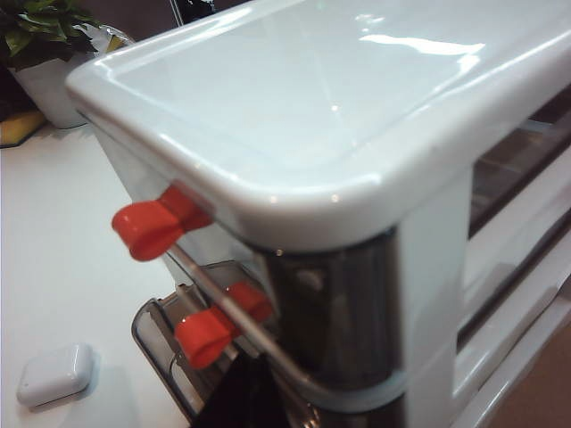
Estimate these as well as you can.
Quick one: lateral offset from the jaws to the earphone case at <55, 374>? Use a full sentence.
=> The left/right gap between the gripper fingers and the earphone case at <55, 374> measures 18.2 centimetres left.
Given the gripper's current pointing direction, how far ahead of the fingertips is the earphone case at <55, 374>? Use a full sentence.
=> The earphone case at <55, 374> lies ahead of the gripper tips, along the gripper axis, by 14.4 centimetres.
